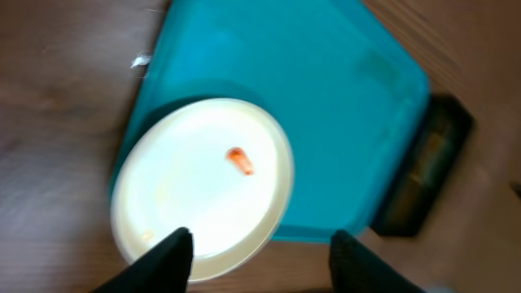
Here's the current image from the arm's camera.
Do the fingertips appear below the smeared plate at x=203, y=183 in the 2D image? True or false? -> True.
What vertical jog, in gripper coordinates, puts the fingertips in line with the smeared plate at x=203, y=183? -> Move 7.8 centimetres down.
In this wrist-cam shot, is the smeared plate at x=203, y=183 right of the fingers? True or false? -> False.
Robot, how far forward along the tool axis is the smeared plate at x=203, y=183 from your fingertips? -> Estimated 15.3 centimetres.
